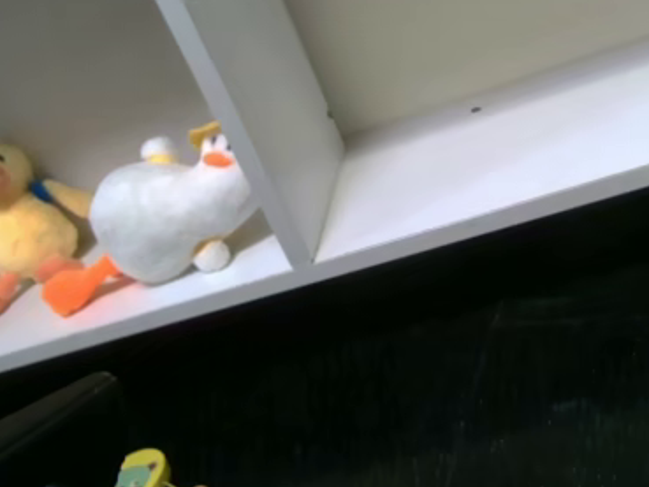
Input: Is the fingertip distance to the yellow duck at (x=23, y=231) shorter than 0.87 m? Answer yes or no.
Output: Yes.
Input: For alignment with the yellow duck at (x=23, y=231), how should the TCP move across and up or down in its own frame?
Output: Left: 0.286 m and down: 0.140 m.
